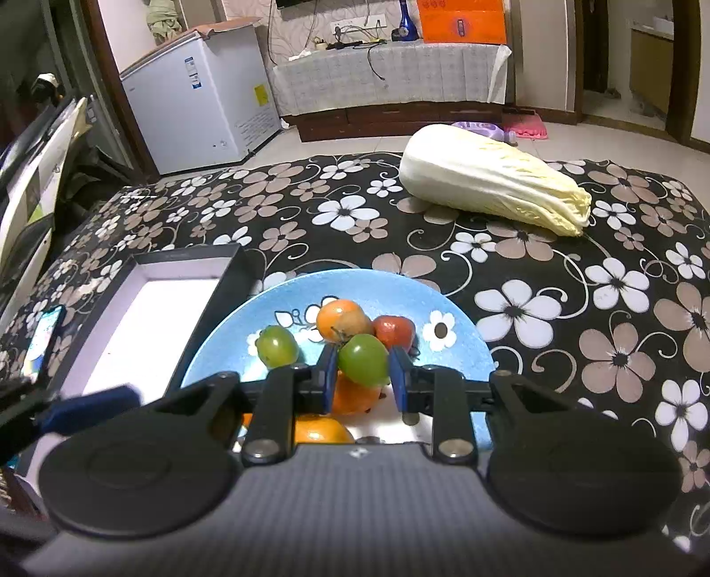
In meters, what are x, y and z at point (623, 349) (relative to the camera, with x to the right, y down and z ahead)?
(0.202, 0.059, 0.189)

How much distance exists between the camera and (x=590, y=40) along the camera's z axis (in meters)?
1.757

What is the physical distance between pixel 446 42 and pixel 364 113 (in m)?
0.597

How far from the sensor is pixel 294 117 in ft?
5.789

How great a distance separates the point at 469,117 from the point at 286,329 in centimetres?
160.8

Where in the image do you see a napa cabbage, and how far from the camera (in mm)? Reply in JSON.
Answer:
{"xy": [493, 182], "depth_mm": 287}

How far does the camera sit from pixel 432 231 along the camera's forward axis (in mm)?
328

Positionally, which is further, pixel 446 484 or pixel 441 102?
pixel 441 102

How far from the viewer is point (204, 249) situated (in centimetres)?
30.8

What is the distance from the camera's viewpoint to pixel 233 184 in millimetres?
513

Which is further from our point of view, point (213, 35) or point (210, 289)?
point (213, 35)

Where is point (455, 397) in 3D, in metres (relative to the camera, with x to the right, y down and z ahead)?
(0.025, 0.032, 0.078)

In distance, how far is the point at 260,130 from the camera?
193.7cm

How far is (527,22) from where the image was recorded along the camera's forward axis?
1.271 metres

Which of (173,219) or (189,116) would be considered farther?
(189,116)

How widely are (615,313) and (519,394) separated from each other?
21.5 cm

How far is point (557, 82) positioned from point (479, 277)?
1978 millimetres

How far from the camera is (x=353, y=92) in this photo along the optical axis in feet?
5.117

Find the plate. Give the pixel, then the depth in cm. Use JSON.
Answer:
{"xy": [462, 328], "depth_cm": 20.2}

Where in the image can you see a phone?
(42,337)
